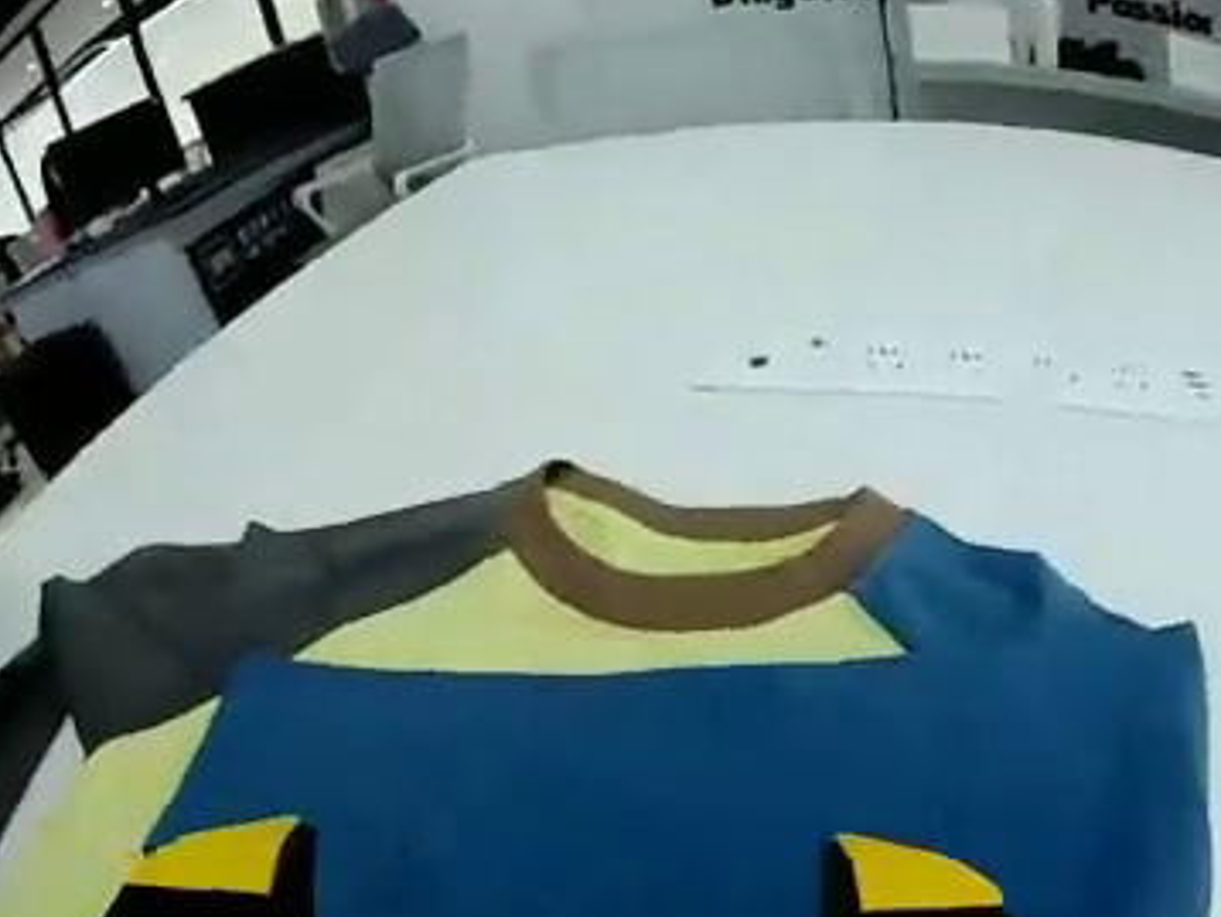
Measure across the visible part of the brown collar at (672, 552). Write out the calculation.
Real span ≈ 12.4 cm
Endpoints: (508, 538), (865, 570)
Span in pixels = sqrt((865 - 508)^2 + (570 - 538)^2) = 358 px
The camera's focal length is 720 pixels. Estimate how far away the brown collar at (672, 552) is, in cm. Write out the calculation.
Depth = focal length * real span / span in pixels = 720 * 12.4 / 358 = 24.9 cm
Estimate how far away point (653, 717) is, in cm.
19.2
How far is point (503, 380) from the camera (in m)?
0.375
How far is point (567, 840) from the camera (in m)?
0.169
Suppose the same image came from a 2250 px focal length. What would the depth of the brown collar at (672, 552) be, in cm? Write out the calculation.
Depth = focal length * real span / span in pixels = 2250 * 12.4 / 358 = 77.9 cm
